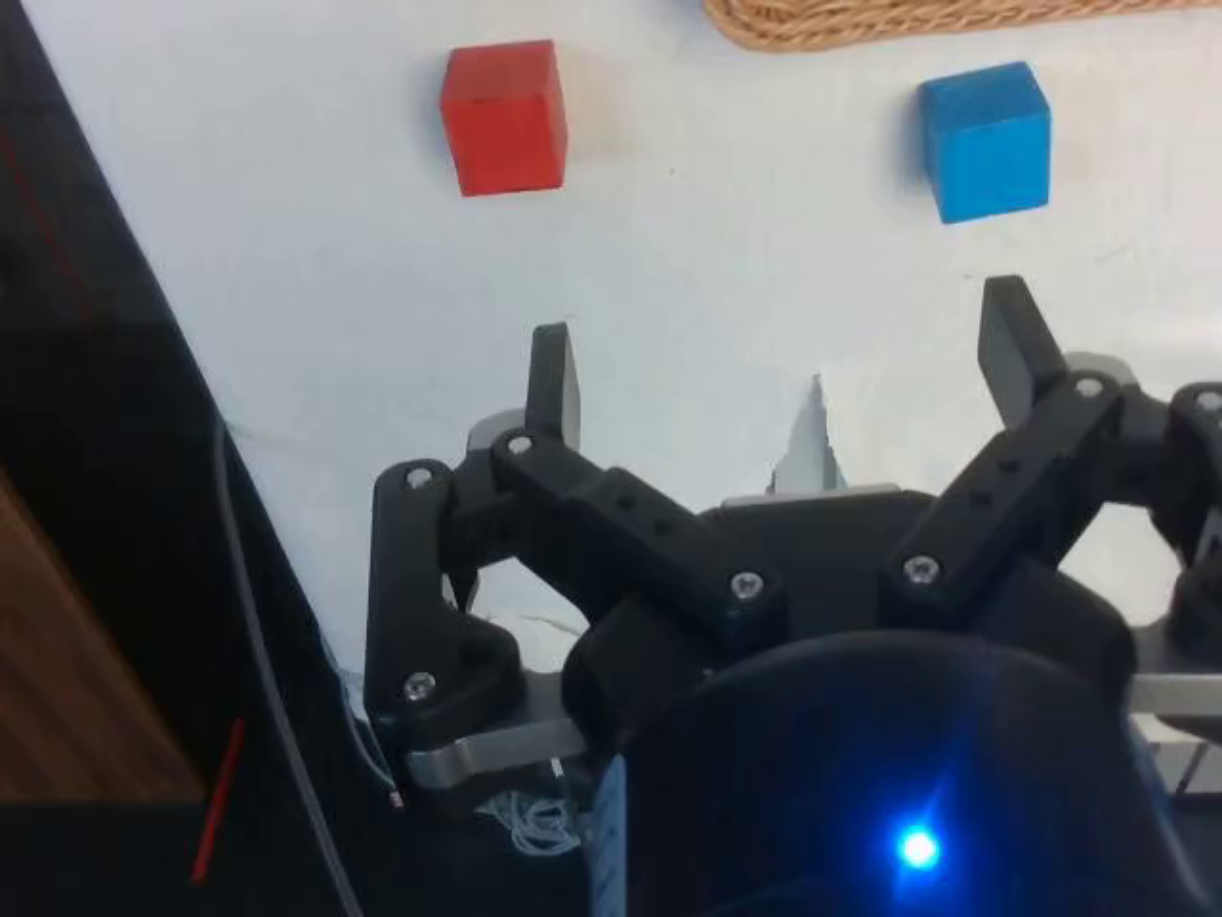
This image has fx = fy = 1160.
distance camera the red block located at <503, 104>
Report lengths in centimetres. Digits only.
51.9
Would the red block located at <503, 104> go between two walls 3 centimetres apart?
no
